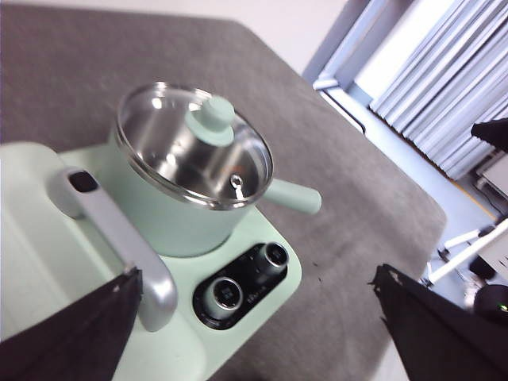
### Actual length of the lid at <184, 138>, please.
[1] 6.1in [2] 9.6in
1

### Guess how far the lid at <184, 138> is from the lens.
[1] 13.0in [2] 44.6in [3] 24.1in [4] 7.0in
1

